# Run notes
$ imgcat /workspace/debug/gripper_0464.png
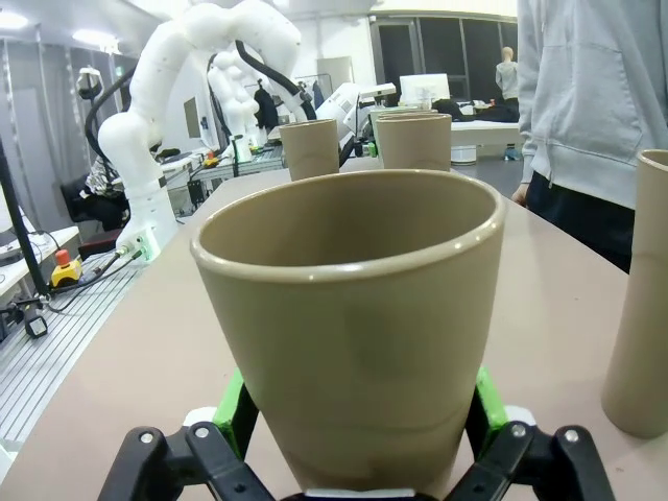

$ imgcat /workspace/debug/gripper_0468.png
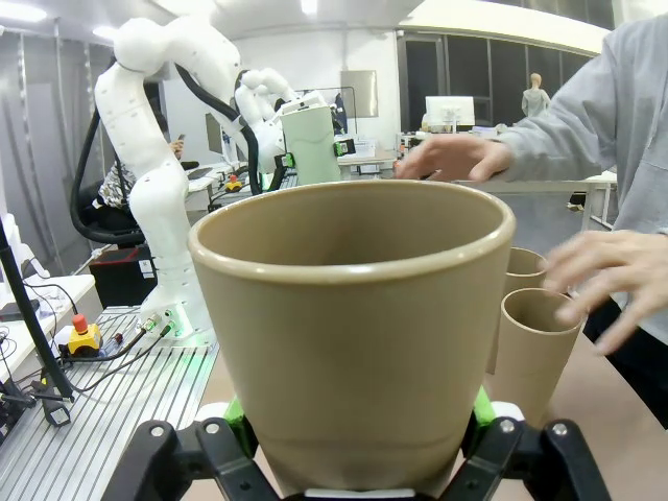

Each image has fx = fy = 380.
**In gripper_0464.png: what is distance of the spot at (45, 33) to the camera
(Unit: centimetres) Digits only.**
268.7

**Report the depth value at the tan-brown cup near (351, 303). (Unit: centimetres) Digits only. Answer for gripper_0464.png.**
6.5

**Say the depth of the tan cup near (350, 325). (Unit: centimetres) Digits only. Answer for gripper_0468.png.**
6.8

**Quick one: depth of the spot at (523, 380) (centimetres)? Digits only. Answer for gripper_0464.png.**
23.7

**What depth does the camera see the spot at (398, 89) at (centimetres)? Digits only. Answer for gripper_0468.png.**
528.5

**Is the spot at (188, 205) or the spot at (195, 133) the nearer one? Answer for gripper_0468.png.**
spot at (188, 205)

